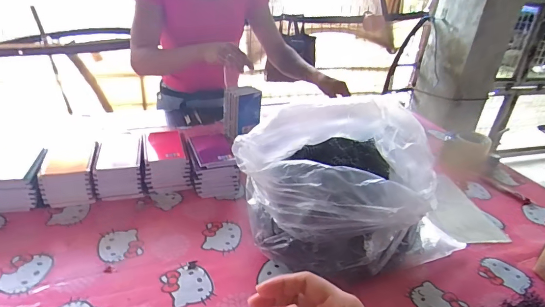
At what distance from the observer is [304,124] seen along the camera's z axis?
667mm

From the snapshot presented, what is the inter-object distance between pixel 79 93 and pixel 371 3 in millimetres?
1646

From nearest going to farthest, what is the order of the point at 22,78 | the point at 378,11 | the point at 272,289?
1. the point at 272,289
2. the point at 22,78
3. the point at 378,11

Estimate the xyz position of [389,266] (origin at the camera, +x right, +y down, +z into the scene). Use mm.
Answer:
(201, 195, 620)

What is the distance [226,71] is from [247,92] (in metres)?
0.080

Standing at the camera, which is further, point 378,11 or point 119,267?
point 378,11

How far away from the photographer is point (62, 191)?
0.710 metres

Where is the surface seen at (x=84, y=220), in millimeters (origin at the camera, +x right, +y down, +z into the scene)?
(-365, 129, 696)

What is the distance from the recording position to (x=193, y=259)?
626 millimetres

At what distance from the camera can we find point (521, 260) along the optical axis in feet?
2.173

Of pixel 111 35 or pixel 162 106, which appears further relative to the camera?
pixel 111 35

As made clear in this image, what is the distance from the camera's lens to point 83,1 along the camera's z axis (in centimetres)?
147.1

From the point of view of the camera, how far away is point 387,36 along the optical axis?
6.747 feet

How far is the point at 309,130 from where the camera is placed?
0.673 meters

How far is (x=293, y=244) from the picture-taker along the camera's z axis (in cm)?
59.3

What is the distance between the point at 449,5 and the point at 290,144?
2063mm

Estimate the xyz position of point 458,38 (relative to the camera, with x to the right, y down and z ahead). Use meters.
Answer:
(1.075, -0.663, 2.080)

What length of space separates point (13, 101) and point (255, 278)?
1.513 metres

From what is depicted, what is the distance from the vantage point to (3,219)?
0.665 m

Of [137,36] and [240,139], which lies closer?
[240,139]

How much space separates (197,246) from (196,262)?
0.129 feet

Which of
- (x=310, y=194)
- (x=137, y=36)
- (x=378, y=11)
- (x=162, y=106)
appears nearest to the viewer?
(x=310, y=194)

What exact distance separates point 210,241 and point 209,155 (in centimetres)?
26.1
